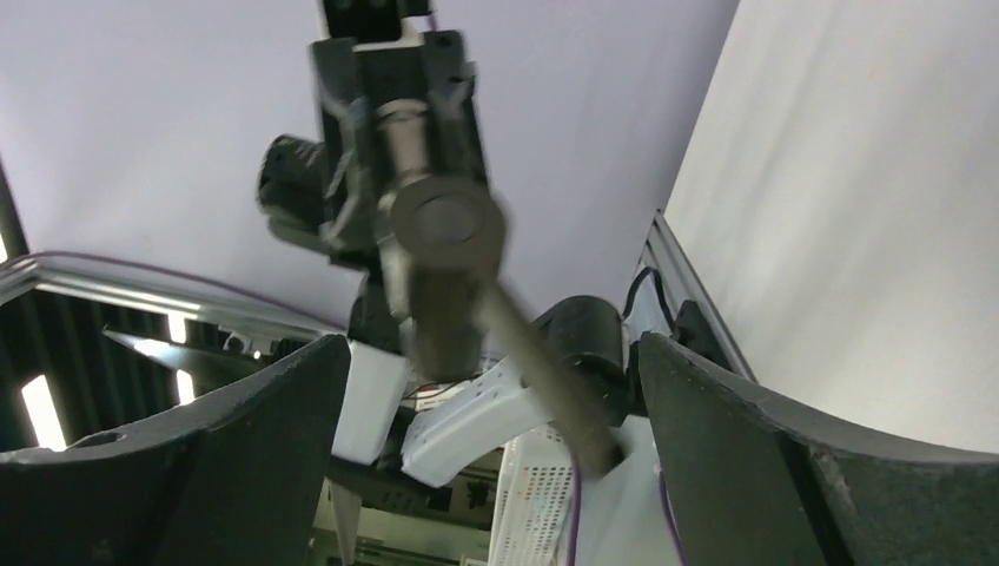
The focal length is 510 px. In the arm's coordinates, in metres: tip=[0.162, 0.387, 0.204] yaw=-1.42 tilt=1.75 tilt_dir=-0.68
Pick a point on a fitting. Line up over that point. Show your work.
Fitting: at (444, 230)
Where the gripper would land: (491, 342)
Gap right in the image ≈ 0.028 m (measured in the arm's xy plane; from this camera angle, the point appears left of the landing spot)
Gap up in the image ≈ 0.001 m
Image right, in the arm's axes = (cos(yaw), sin(yaw)) = (cos(-1.42), sin(-1.42)) = (0.150, -0.989)
Image up, in the arm's axes = (-sin(yaw), cos(yaw)) = (0.989, 0.150)
Move = gap right × image right + gap up × image up = 0.028 × (0.150, -0.989) + 0.001 × (0.989, 0.150) = (0.005, -0.028) m
Goal = tip + move = (0.162, 0.387) + (0.005, -0.028) = (0.167, 0.359) m
Distance to move = √(0.005² + (-0.028)²) = 0.028 m
Lined up to begin with (within 0.02 m)? 0.028 ≥ 0.02, so no
